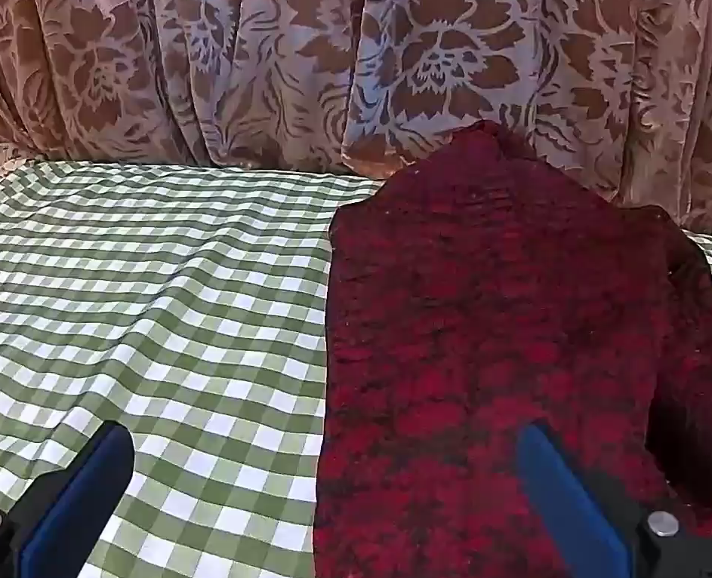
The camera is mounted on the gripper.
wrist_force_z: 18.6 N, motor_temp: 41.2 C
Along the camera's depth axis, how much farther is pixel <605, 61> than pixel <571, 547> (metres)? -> 0.350 m
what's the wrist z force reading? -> The wrist z force reads 18.6 N.
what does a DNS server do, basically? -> Translates domain names into IP addresses
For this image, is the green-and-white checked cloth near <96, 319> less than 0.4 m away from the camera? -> Yes
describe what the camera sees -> A dark red garment lies on a green-and-white checked cloth in front of brown floral-patterned fabric, with two blue-and-black gripper fingers at the bottom of the frame.
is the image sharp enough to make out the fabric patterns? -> Yes, the patterns are easy to make out, though the image looks a bit grainy and over-processed.
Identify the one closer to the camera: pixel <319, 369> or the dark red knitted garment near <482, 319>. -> The dark red knitted garment near <482, 319>
